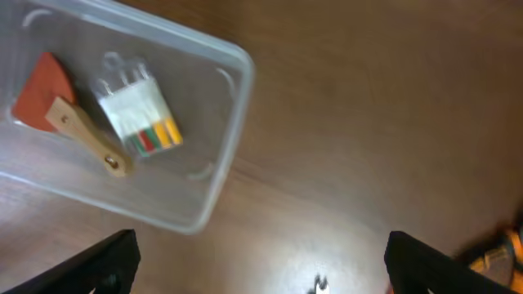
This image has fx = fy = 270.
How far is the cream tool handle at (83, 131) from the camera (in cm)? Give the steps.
Physical size ~ 12.0 cm
Opposite edges: (51, 105), (130, 168)
Size in the image = sqrt((130 - 51)**2 + (168 - 105)**2) = 101 px
Distance = focal length * physical size / size in the image = 270 * 12.0 / 101 = 32.1 cm
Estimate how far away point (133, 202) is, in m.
0.367
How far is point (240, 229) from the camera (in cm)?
36.8
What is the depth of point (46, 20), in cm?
32.8
